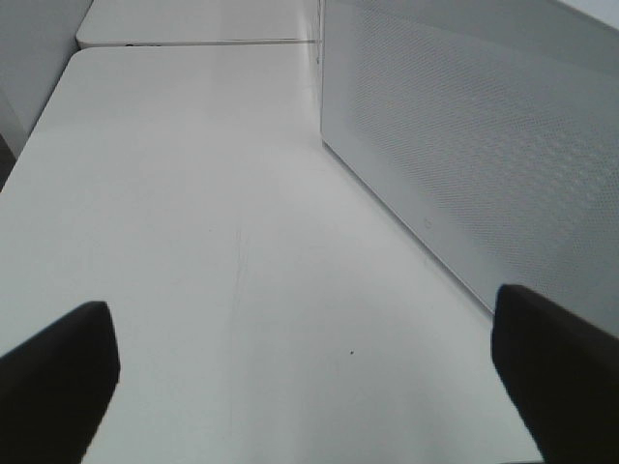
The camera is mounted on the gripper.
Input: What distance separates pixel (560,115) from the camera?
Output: Maybe 27.2 cm.
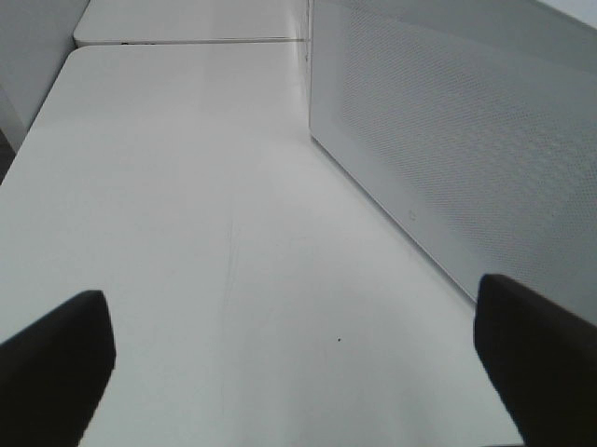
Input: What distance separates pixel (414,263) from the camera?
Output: Maybe 42.6 cm.
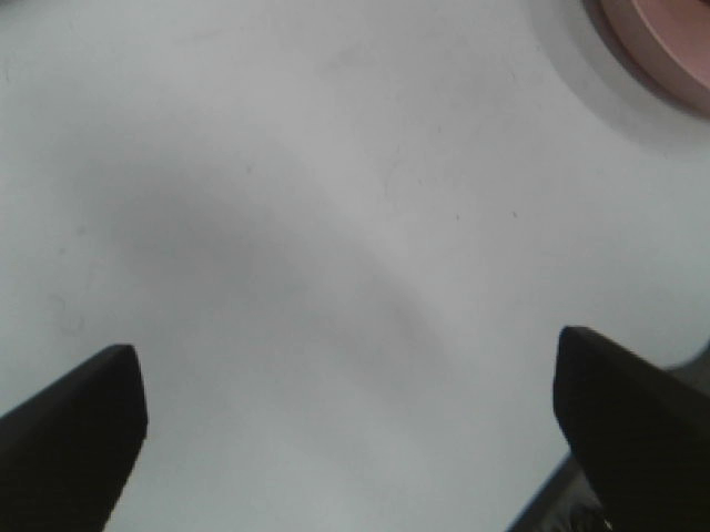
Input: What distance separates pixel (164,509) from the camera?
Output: Maybe 20.2 cm.
